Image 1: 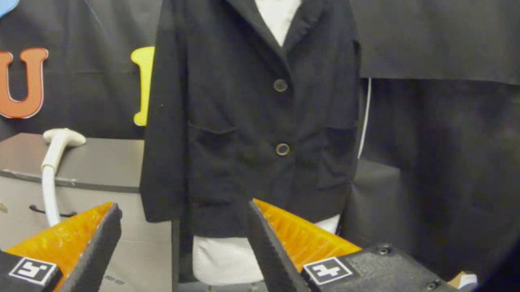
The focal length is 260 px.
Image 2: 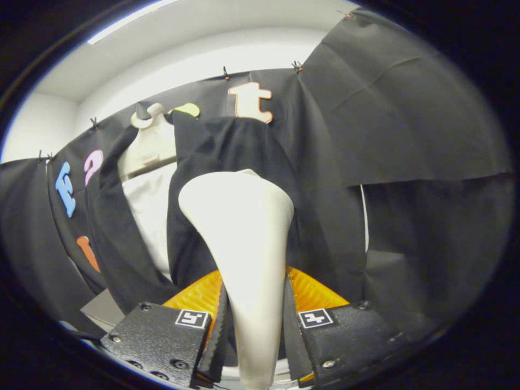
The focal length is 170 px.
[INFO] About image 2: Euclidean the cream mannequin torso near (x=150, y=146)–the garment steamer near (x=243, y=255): 0.260 metres
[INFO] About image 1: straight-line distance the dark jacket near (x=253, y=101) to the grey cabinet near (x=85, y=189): 0.368 metres
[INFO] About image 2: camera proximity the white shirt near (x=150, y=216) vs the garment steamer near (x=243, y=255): the garment steamer
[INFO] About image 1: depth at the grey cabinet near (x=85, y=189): 0.404 metres
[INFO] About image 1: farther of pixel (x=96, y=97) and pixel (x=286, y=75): pixel (x=96, y=97)
